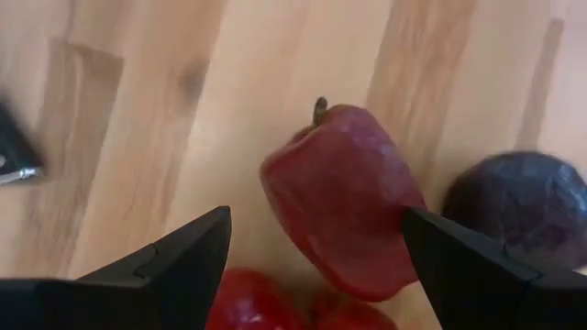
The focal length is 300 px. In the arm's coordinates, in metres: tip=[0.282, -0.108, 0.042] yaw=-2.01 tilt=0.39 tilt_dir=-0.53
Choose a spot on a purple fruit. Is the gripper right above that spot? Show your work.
Purple fruit: at (523, 206)
Where the gripper would land: (322, 219)
Offset right in the picture ≈ 0.083 m
Offset up in the picture ≈ 0.004 m
Picture right, in the arm's axes = (cos(yaw), sin(yaw)) = (cos(-2.01), sin(-2.01)) = (-0.425, -0.905)
Picture up, in the arm's axes = (-sin(yaw), cos(yaw)) = (0.905, -0.425)
Move = offset right × picture right + offset up × picture up = 0.083 × (-0.425, -0.905) + 0.004 × (0.905, -0.425) = (-0.032, -0.077) m
New position = tip + move = (0.282, -0.108) + (-0.032, -0.077) = (0.250, -0.185) m
Length of the move = √((-0.032)² + (-0.077)²) = 0.083 m
Lined up (within 0.02 m)? 0.083 ≥ 0.02, so no
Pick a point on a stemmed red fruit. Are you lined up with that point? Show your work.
Stemmed red fruit: at (341, 215)
Where the gripper would land: (322, 219)
Offset right in the picture ≈ 0.007 m
Offset up in the picture ≈ 0.001 m
Picture right, in the arm's axes = (cos(yaw), sin(yaw)) = (cos(-2.01), sin(-2.01)) = (-0.425, -0.905)
Picture up, in the arm's axes = (-sin(yaw), cos(yaw)) = (0.905, -0.425)
Move = offset right × picture right + offset up × picture up = 0.007 × (-0.425, -0.905) + 0.001 × (0.905, -0.425) = (-0.002, -0.007) m
New position = tip + move = (0.282, -0.108) + (-0.002, -0.007) = (0.280, -0.115) m
Length of the move = √((-0.002)² + (-0.007)²) = 0.007 m
Lined up (within 0.02 m)? 0.007 < 0.02, so yes
